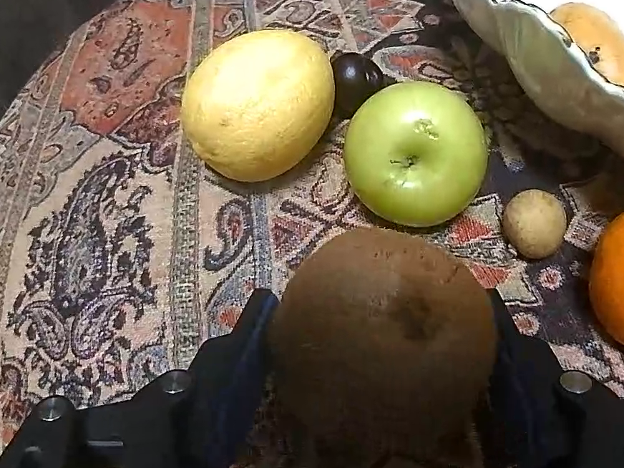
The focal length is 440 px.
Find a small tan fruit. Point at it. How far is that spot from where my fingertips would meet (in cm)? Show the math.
Where the fingertips would meet: pixel (372, 299), depth ~ 13.1 cm
Small tan fruit: pixel (533, 221), depth ~ 13.7 cm
Ahead = object depth - fingertip depth = 13.7 - 13.1 = 0.6 cm
Right of the fingertips ~ 5.2 cm
Down from the fingertips ~ -2.3 cm
Total distance = sqrt(ahead**2 + right**2 + down**2) = sqrt(0.6**2 + 5.2**2 + (-2.3)**2) = 5.7 cm
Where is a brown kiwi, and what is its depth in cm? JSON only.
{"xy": [383, 329], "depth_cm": 7.7}
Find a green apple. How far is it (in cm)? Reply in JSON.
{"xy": [415, 150], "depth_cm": 13.2}
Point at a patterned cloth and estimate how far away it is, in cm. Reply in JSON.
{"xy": [93, 200], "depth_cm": 17.1}
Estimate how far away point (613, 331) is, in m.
0.114
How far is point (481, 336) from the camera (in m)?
0.085
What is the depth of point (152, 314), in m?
0.140
